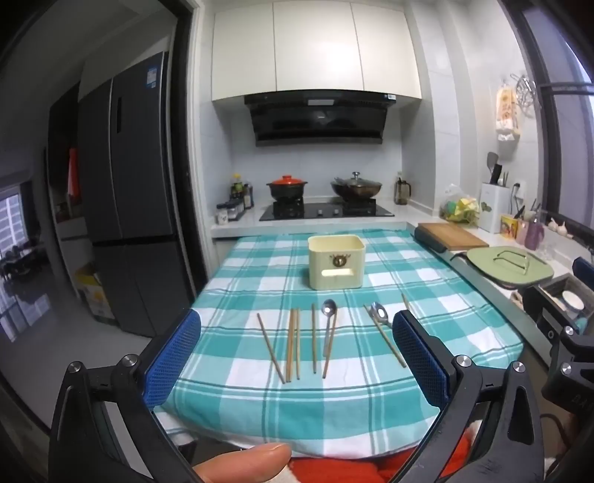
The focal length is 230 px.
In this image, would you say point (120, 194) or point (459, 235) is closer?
point (459, 235)

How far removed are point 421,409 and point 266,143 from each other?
5.236 ft

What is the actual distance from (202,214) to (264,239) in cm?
33.2

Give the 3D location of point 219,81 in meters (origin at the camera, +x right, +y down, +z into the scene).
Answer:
(-0.441, -0.956, 1.029)

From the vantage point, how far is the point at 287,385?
1.152ft

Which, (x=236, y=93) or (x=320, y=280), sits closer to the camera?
(x=320, y=280)

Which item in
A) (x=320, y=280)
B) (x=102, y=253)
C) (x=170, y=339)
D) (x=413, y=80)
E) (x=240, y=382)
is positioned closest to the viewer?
(x=170, y=339)

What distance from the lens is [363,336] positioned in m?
0.460

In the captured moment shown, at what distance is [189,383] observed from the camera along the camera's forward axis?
1.120 feet

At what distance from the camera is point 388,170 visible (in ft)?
5.076

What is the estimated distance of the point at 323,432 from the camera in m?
0.276

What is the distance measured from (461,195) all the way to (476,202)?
0.105m

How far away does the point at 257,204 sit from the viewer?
5.469ft

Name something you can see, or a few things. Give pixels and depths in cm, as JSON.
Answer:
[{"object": "cream utensil holder", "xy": [337, 262], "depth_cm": 62.0}, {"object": "metal spoon", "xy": [329, 323], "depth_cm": 51.6}]

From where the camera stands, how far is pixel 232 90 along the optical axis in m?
1.054

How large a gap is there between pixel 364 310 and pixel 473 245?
543mm

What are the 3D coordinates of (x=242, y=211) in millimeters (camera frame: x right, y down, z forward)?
(-332, -218, 1403)

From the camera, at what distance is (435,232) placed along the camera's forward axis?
0.841 m
